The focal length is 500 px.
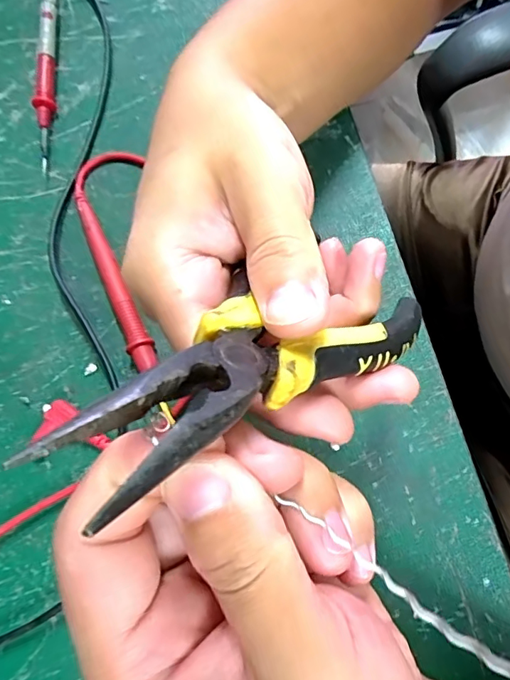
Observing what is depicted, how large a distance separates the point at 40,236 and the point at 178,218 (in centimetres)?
19.1

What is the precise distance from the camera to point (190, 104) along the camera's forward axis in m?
0.183

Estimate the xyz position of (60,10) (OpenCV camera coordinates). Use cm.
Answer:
(-11.8, -21.2, 36.1)

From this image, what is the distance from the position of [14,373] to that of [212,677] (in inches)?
8.98

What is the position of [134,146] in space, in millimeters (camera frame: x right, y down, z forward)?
(-66, -116, 327)

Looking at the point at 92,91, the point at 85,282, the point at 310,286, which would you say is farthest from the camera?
the point at 92,91

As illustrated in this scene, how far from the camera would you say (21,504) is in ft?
0.931

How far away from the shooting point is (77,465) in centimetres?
28.4

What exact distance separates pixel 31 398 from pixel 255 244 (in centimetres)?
19.8

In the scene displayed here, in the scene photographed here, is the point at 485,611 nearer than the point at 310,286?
No

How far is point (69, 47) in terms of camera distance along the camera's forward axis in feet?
1.157

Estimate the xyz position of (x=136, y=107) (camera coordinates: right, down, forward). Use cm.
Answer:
(-6.6, -14.3, 33.5)

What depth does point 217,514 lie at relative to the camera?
0.116 m

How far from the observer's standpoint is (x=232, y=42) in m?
0.210

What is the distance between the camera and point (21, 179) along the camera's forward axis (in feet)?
1.097

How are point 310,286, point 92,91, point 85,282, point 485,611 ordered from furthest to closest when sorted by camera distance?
point 92,91, point 85,282, point 485,611, point 310,286

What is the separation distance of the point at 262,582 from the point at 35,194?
11.39 inches

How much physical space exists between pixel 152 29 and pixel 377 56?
0.511 ft

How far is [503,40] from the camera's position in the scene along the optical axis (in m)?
0.425

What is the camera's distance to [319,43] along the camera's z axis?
235 millimetres

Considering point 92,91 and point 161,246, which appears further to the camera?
point 92,91

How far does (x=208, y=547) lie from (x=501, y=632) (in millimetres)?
195
